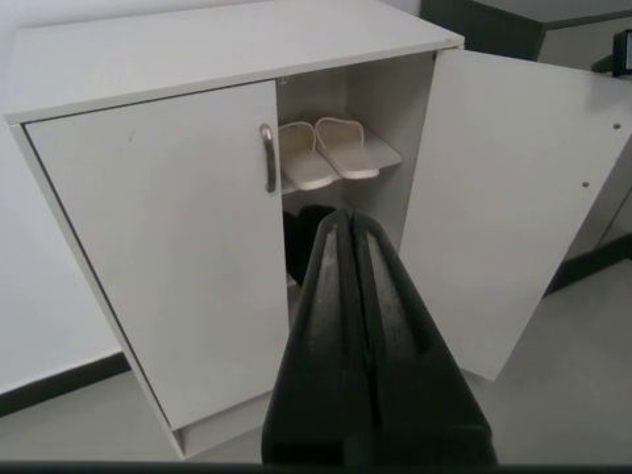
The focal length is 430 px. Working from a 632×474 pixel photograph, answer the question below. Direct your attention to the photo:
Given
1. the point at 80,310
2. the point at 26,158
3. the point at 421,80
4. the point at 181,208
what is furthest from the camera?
the point at 80,310

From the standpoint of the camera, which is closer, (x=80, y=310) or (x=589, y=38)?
(x=589, y=38)

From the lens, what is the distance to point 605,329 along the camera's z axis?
1227mm

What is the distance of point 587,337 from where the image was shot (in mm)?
1208

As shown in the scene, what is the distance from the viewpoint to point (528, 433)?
101.9 cm

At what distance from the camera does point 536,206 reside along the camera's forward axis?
64.1 cm

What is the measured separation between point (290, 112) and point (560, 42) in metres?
0.466

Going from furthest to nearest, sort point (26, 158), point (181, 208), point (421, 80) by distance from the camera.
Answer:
point (421, 80), point (181, 208), point (26, 158)

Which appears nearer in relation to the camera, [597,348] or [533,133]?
[533,133]

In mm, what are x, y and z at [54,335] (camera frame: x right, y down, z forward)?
(-568, 213, 920)

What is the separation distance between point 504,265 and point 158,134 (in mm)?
585

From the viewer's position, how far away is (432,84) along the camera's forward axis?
605mm

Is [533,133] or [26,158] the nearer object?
[26,158]

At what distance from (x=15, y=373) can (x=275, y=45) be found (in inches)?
36.16

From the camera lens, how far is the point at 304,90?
0.834 meters

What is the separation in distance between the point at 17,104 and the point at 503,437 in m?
1.113

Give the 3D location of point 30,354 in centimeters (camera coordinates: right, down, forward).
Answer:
(-62.3, 25.8, 92.4)

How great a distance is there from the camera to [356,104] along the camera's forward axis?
0.845m

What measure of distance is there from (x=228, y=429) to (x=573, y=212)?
0.799 m

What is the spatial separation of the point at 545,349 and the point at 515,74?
35.12 inches

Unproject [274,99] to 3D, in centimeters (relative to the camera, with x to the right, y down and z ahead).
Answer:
(-4.6, -15.3, 47.9)

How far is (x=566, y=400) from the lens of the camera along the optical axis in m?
1.079

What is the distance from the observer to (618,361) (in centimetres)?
116.9
